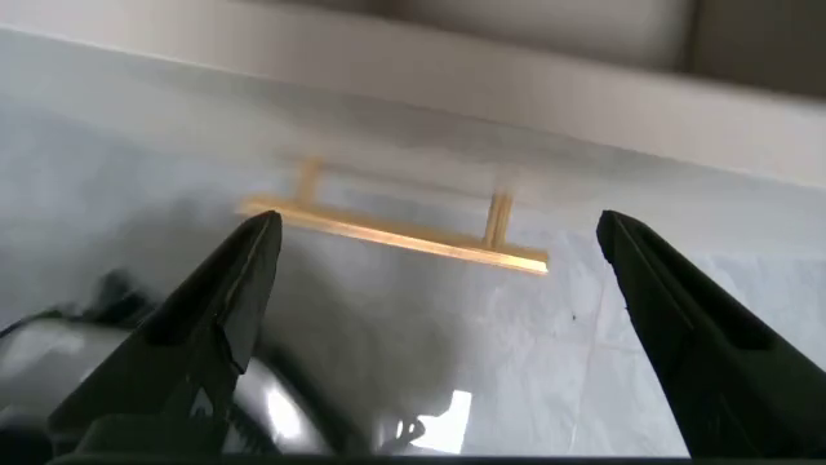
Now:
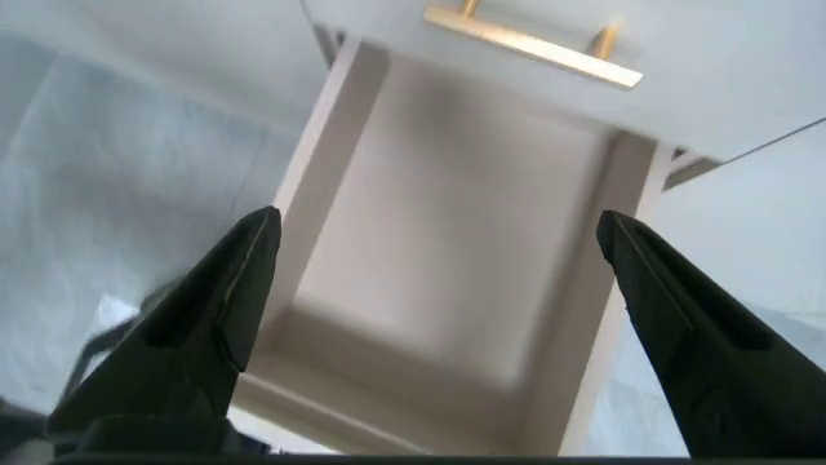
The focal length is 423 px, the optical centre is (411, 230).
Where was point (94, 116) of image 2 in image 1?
out of view
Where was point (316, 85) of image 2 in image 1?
out of view
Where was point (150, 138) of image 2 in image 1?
out of view
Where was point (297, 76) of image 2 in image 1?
out of view
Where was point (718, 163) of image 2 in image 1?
out of view
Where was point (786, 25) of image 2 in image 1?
out of view
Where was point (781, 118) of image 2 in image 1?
out of view
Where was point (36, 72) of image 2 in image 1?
out of view
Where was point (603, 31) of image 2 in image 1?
out of view
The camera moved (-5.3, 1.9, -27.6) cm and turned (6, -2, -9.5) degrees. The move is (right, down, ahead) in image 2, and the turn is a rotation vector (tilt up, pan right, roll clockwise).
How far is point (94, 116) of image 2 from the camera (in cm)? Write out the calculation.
Same point in image 1: out of view, so can't triangulate
Depth by eye ≈ 95.7 cm
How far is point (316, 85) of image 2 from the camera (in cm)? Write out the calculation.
Same point in image 1: out of view, so can't triangulate
Depth by eye ≈ 54.9 cm
